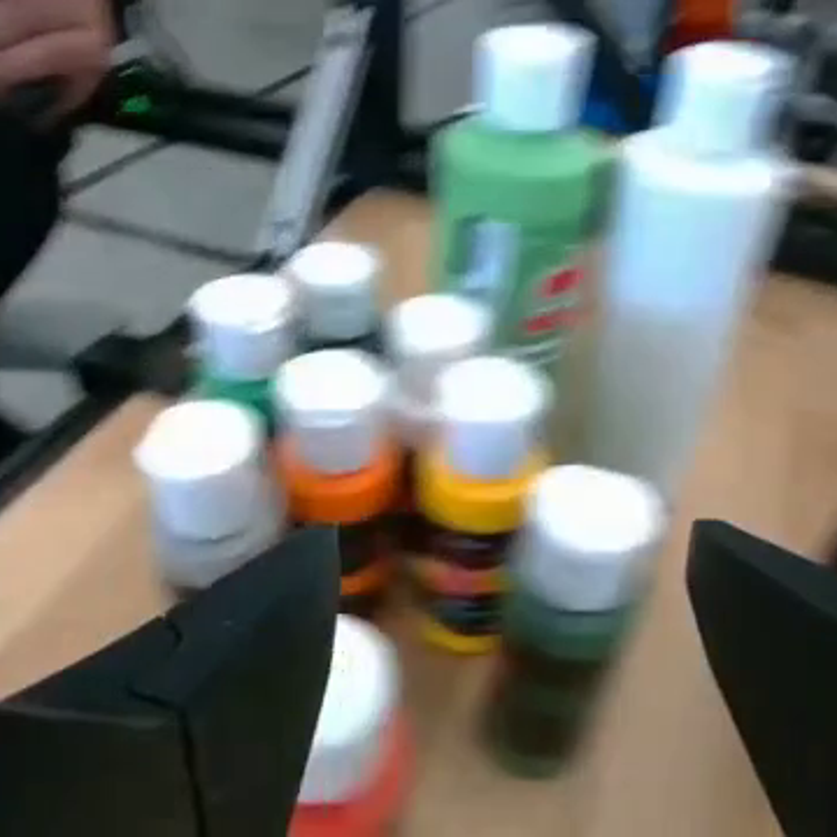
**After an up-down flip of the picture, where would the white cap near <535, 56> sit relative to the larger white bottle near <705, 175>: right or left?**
left

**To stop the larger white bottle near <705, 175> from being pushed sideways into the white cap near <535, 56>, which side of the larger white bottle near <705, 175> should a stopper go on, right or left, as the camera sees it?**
left

